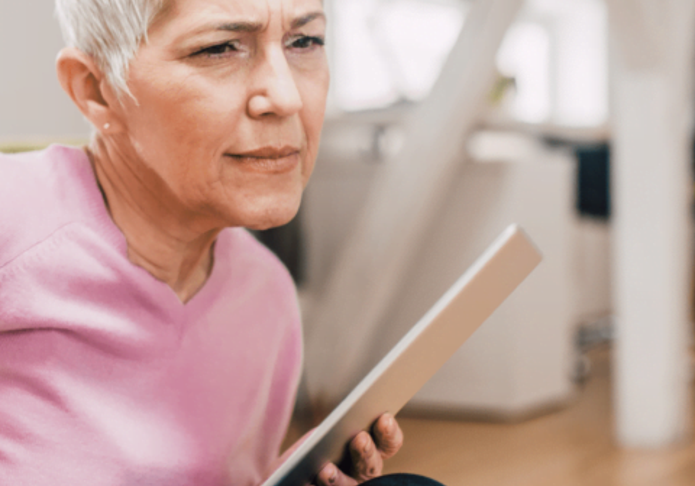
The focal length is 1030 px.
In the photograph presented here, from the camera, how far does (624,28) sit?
2.59 m

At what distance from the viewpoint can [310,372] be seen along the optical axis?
2939mm

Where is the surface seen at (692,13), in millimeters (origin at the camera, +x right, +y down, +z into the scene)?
(898, -600, 2759)

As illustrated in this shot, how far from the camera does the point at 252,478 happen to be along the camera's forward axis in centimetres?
86

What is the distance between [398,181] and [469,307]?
6.99 ft

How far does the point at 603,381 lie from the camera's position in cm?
375

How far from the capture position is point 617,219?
276cm

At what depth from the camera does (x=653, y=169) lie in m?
2.69

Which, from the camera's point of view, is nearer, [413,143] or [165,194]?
[165,194]

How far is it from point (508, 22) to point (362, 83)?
2.68 meters

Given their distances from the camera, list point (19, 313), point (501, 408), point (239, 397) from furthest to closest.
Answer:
point (501, 408) > point (239, 397) > point (19, 313)

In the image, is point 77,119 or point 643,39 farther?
point 77,119

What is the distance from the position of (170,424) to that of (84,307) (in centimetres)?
11

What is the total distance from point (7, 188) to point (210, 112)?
0.50 feet

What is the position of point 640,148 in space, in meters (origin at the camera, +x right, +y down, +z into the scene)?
(0.75, -0.24, 2.70)

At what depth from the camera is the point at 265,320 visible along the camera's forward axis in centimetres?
87

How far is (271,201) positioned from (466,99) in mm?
2132

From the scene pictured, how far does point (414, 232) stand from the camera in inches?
113

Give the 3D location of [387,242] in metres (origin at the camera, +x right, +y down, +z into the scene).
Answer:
(0.11, 0.00, 2.83)

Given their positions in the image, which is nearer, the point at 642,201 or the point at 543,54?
the point at 642,201

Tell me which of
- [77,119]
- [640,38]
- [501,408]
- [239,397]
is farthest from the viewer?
[77,119]

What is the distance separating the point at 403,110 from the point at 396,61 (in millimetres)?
2050

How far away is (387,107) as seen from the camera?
352 centimetres
